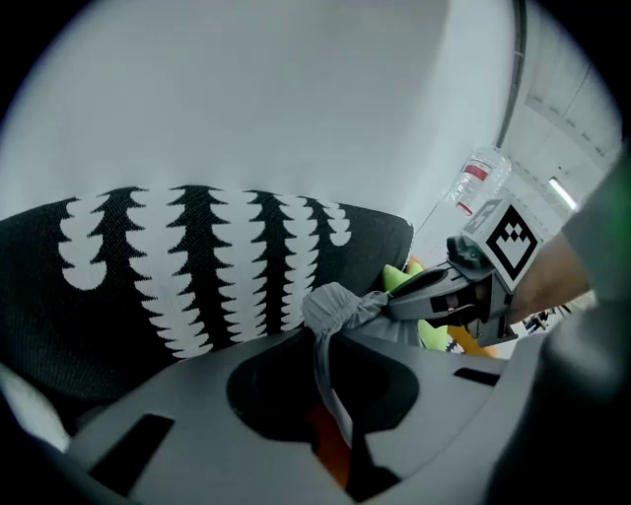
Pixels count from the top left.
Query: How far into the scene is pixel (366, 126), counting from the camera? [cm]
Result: It's about 17.8 cm away.
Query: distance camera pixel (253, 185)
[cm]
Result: Its depth is about 15.3 cm.
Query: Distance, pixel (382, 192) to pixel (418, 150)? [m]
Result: My estimate is 0.163 m.
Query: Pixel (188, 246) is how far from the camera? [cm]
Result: 9.6 cm, roughly.
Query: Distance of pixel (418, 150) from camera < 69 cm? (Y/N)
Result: Y.
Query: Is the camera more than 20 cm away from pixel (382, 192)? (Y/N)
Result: Y.
